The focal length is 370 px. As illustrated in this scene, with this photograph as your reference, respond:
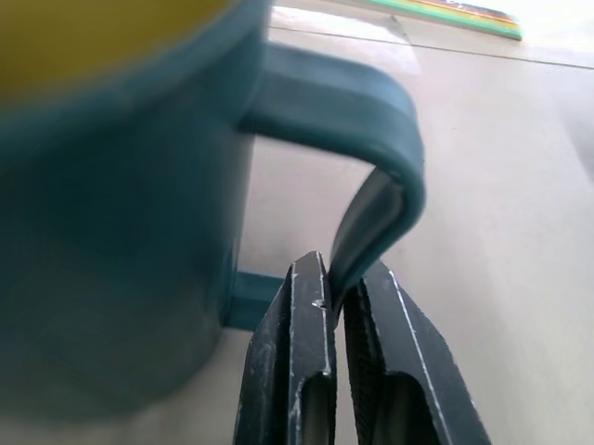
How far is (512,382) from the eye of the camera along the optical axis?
0.125 m

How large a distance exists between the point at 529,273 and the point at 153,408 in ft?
0.493

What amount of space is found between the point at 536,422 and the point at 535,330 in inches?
1.31

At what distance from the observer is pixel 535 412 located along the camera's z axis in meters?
0.120

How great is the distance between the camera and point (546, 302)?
14.5cm

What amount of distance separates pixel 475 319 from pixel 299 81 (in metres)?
0.118

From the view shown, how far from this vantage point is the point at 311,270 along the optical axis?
76mm

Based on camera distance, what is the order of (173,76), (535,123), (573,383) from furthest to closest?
(535,123), (573,383), (173,76)

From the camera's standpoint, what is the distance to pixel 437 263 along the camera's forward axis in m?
0.147

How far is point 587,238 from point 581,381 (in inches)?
2.85

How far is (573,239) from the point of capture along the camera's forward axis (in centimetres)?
16.7

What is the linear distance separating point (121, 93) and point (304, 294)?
0.046 m

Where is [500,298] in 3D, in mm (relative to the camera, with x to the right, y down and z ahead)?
(82, 30, 143)

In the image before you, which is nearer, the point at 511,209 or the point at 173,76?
the point at 173,76

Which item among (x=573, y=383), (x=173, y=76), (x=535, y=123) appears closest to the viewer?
(x=173, y=76)

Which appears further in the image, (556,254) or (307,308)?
(556,254)

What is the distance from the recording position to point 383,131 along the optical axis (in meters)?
0.058

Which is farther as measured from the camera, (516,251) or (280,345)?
(516,251)

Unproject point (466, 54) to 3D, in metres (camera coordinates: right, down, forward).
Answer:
(0.116, -0.112, 0.241)

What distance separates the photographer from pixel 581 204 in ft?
0.593

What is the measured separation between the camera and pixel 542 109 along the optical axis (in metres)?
0.222

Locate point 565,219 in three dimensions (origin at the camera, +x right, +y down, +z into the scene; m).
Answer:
(0.131, -0.001, 0.173)

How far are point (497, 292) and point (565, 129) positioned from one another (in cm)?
13.5
